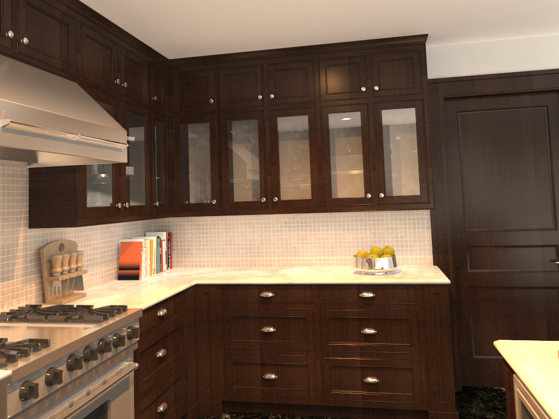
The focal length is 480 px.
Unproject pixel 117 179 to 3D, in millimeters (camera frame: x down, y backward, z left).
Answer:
(-191, -3017, 1013)

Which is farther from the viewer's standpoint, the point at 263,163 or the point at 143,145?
the point at 263,163

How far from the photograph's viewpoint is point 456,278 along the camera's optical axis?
375 centimetres

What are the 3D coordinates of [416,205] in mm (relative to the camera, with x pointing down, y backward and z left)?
(-31, -3426, -970)

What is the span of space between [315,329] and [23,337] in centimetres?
180

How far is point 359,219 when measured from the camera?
3.80 m

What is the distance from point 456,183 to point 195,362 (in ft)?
7.64

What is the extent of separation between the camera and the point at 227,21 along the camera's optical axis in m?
2.98

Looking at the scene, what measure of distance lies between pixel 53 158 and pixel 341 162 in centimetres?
192

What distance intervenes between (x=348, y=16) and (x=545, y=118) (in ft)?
5.83

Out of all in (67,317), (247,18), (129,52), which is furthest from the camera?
(129,52)

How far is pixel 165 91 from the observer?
3.72 m

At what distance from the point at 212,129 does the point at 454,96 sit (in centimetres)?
188

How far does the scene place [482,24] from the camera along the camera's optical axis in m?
3.21

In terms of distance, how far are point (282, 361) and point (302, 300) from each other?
0.43 m

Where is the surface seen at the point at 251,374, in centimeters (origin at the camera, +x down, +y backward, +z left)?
(111, -339, 19)

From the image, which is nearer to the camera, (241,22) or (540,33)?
(241,22)

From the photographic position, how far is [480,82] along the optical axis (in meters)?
3.59

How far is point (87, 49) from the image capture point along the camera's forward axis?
2.71 metres

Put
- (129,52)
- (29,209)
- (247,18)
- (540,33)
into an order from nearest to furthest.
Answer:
(29,209), (247,18), (129,52), (540,33)

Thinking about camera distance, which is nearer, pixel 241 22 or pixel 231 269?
pixel 241 22

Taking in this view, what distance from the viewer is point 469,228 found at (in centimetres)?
374

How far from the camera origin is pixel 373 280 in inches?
125
